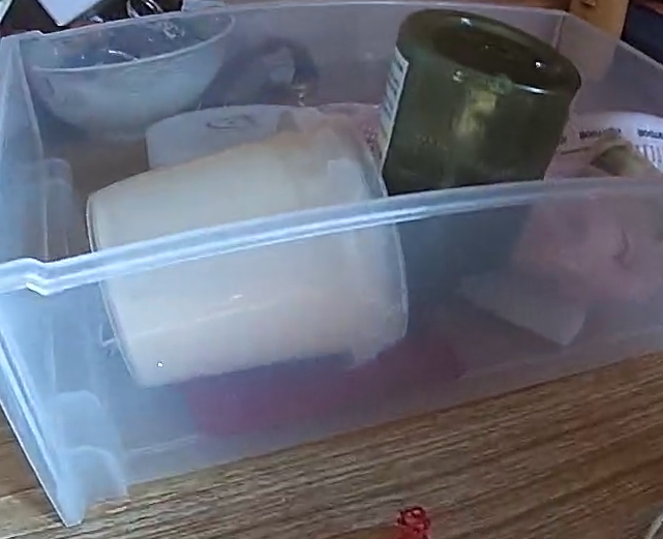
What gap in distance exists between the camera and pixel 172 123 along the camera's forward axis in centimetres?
22.8

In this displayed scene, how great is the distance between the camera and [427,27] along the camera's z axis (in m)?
0.133

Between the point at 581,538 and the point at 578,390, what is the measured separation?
54 mm

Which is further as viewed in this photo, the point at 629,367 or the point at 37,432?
the point at 629,367

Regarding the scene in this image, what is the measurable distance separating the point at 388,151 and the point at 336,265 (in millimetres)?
34

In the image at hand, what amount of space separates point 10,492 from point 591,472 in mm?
162

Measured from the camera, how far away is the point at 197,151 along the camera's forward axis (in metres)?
0.208

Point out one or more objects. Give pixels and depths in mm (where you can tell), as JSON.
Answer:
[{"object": "cream jar", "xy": [247, 260], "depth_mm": 113}, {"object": "clear plastic bin", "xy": [382, 260]}, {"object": "green jar", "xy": [475, 105], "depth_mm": 123}]

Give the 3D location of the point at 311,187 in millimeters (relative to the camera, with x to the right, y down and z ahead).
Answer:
(-4, -18, 140)

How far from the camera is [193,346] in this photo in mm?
122

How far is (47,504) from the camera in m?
0.144

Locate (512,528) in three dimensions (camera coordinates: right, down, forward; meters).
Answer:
(0.048, 0.064, 0.149)

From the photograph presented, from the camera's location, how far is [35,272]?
3.83 inches

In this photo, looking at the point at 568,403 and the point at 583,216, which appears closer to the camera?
the point at 583,216

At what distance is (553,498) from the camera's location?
0.515 feet

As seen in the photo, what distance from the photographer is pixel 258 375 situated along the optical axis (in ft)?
0.448

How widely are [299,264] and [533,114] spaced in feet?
0.187

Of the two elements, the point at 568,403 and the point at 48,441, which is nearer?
the point at 48,441
